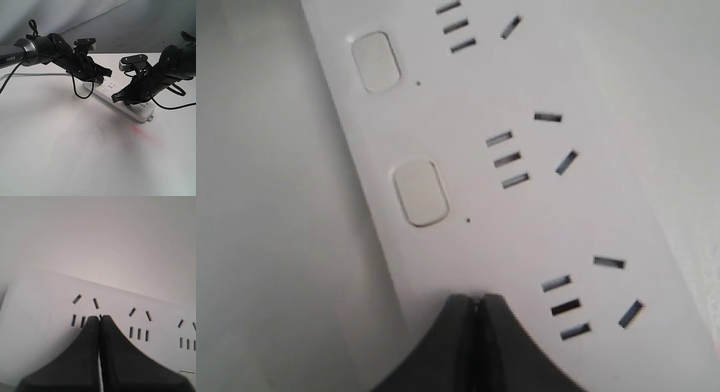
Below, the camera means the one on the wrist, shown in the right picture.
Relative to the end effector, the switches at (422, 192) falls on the left.
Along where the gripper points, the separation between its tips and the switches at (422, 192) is 1.2 inches.
